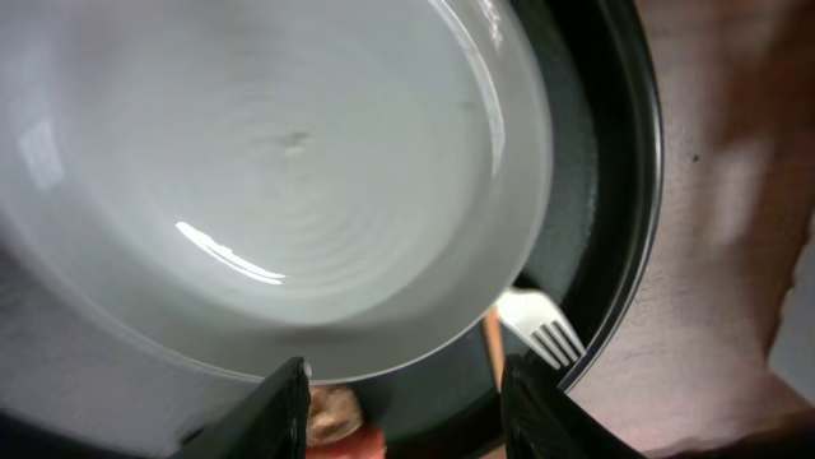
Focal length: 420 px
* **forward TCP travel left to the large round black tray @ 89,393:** 89 millimeters
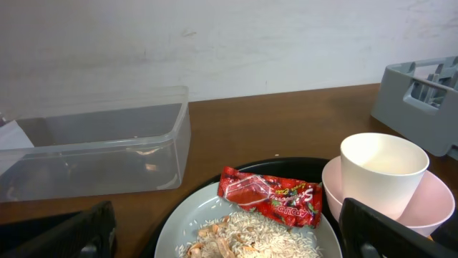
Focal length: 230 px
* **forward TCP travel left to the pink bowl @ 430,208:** 112 millimeters
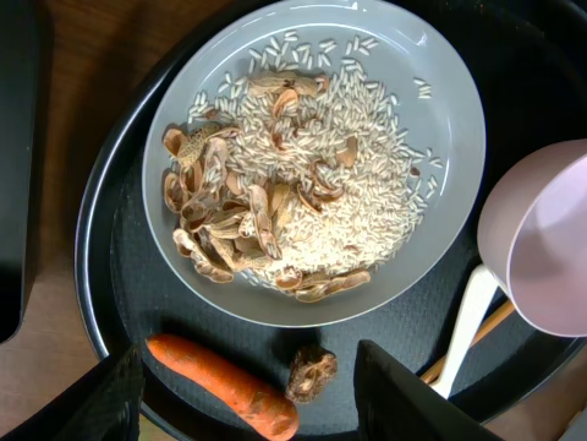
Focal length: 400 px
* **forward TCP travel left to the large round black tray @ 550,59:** 166 millimeters
